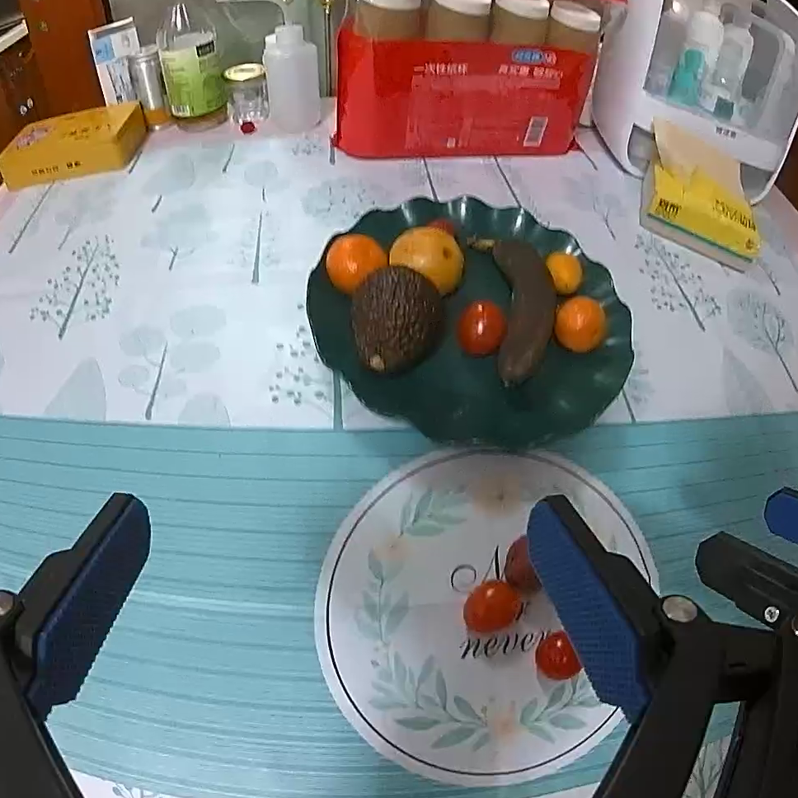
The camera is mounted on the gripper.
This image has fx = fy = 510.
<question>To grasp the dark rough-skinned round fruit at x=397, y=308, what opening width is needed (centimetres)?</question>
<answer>5.9 centimetres.</answer>
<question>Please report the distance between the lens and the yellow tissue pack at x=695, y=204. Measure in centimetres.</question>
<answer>39.4 centimetres.</answer>
